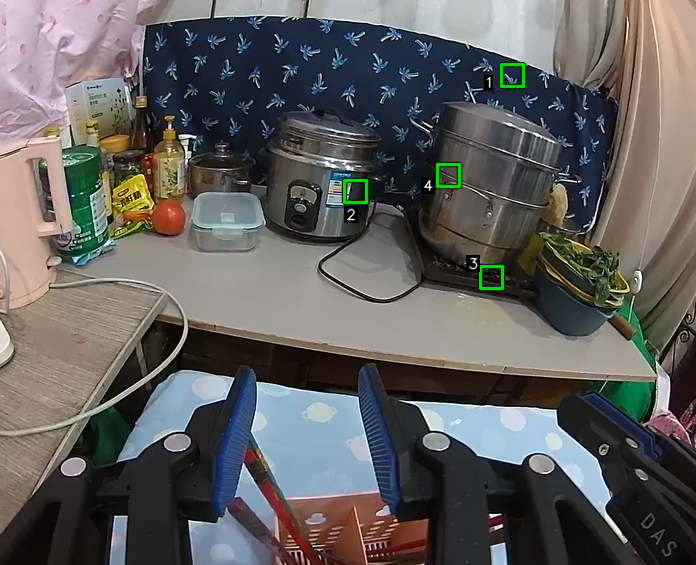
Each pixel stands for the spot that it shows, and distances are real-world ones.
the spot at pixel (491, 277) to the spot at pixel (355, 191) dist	0.346 meters
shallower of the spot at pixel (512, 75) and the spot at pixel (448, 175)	the spot at pixel (448, 175)
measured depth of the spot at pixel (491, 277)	0.729 meters
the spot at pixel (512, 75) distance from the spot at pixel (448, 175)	0.490 meters
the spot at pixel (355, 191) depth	0.753 meters
